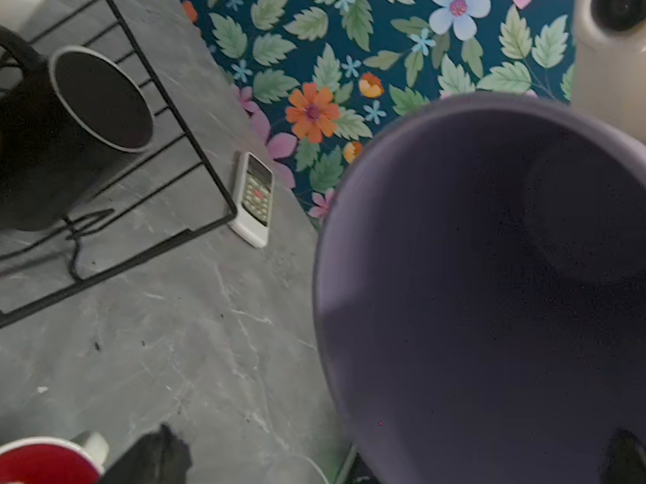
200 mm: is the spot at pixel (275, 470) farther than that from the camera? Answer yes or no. yes
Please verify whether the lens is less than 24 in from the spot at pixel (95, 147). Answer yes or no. yes
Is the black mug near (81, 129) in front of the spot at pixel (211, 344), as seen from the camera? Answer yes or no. yes
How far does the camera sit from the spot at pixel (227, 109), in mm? The camera is 740 mm from the spot at pixel (227, 109).
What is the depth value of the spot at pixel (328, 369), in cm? Approximately 12.6 cm.
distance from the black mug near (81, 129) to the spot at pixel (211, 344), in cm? About 24.9 cm.
